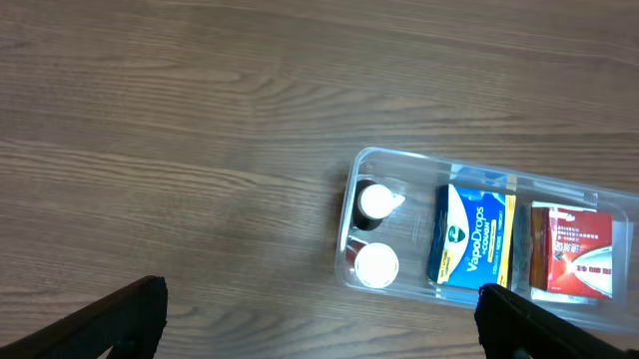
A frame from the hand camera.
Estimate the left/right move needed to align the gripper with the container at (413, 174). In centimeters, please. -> Right by 10.3 cm.
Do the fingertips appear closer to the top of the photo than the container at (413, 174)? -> No.
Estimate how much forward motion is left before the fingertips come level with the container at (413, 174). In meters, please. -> 0.252 m.
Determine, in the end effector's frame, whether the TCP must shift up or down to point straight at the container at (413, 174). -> Down.
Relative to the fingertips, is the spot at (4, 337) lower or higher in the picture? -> Lower.
